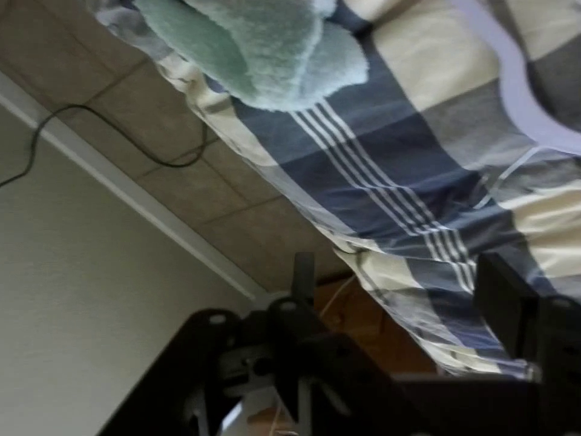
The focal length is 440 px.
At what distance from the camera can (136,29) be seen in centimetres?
38.6

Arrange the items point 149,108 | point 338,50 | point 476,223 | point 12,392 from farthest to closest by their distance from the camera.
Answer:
point 149,108
point 12,392
point 476,223
point 338,50

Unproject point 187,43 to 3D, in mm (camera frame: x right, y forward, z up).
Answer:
(-61, 269, 104)

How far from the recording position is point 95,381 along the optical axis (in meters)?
1.403

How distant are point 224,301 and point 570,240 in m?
1.631

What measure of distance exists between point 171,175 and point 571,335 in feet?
5.294

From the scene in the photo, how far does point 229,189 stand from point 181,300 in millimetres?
486

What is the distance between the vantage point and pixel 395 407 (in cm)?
7.4

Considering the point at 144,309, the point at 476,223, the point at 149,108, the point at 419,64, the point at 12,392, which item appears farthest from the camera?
the point at 144,309

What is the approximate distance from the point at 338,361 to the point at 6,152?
1.558 meters

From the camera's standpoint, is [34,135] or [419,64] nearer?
[419,64]

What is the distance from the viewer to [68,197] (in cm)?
149.0

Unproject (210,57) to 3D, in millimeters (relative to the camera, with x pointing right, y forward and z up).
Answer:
(-46, 261, 93)

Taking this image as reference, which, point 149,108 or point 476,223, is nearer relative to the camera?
point 476,223

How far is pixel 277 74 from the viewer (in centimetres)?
22.9

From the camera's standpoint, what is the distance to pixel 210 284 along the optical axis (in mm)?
1889

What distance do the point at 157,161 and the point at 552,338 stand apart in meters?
1.592

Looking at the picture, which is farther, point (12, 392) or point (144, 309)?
point (144, 309)

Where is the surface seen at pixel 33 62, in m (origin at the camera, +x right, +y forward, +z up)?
(-0.755, 1.360, 0.460)

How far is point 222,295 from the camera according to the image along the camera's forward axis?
76.12 inches

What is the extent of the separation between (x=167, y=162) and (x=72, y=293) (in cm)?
51.7

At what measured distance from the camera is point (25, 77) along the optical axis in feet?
4.632

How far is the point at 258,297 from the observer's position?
208.1cm
